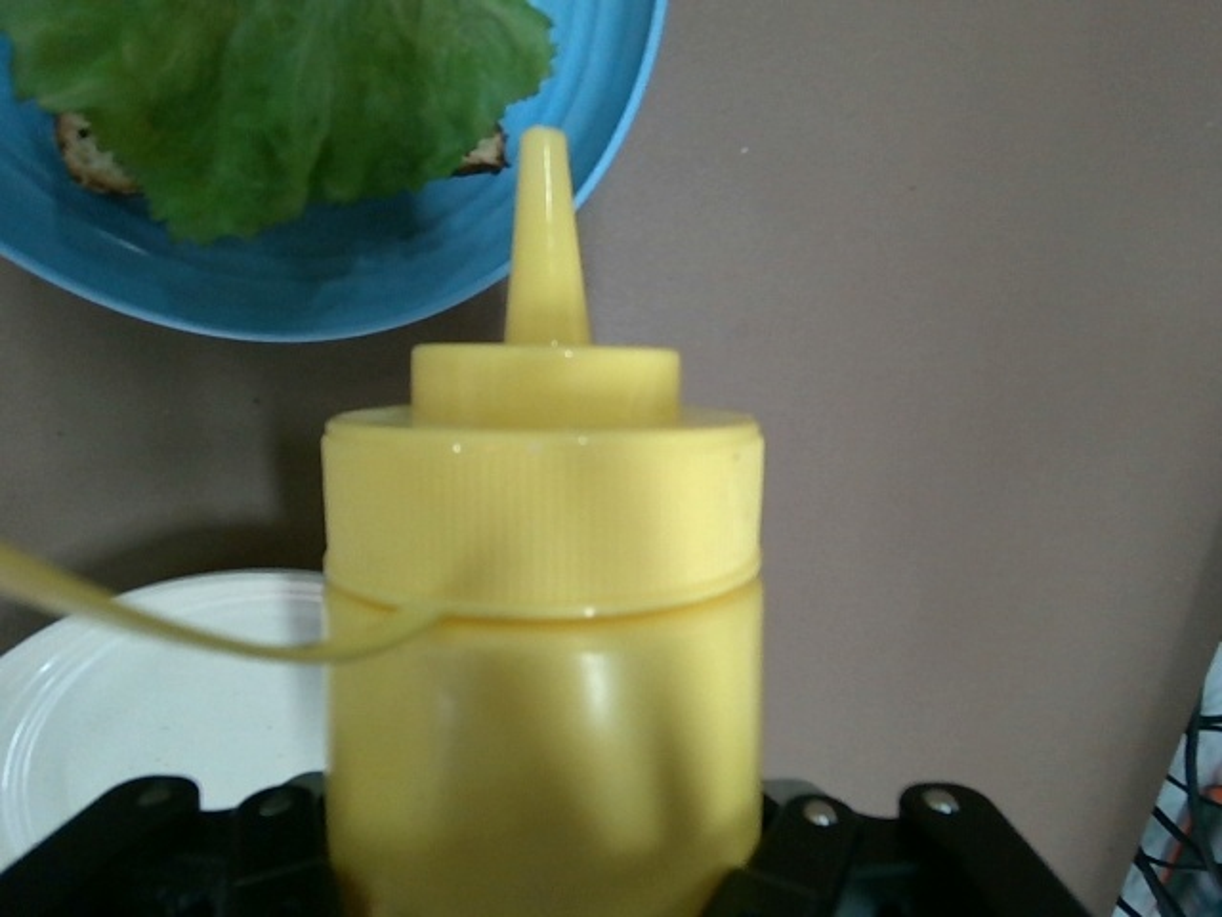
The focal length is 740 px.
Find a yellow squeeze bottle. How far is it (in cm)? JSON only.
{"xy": [545, 755], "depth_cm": 8.1}
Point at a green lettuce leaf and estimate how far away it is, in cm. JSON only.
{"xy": [249, 109], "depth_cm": 16.9}
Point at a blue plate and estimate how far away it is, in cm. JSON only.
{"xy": [375, 266], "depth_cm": 20.8}
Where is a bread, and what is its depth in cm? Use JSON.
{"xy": [96, 170], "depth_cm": 18.0}
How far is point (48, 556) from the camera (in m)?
0.219
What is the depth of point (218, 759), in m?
0.253
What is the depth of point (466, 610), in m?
0.079
